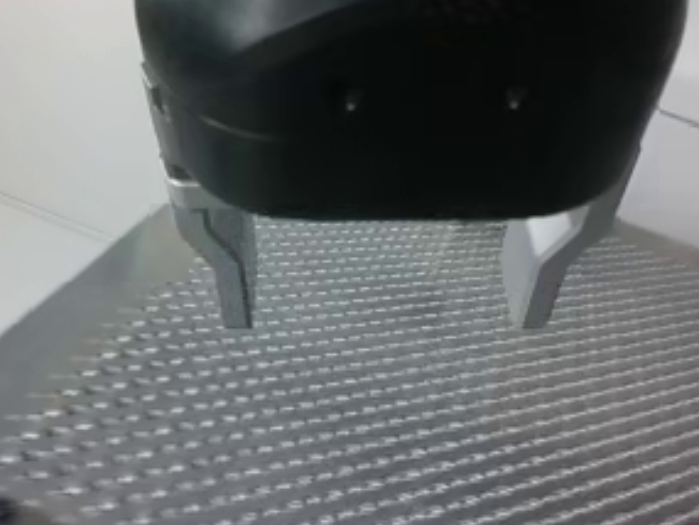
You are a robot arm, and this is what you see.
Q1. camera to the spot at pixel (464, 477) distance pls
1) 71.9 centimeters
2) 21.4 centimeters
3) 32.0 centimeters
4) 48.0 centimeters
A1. 4

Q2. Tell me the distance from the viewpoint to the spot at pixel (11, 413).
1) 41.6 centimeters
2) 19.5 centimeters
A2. 1

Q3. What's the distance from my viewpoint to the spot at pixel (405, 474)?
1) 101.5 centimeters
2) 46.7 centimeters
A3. 2

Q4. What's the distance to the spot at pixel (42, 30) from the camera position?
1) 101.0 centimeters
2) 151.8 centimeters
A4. 2

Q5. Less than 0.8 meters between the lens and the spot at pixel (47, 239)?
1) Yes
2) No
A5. 2

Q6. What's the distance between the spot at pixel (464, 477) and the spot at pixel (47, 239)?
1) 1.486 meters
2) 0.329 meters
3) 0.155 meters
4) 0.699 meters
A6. 1

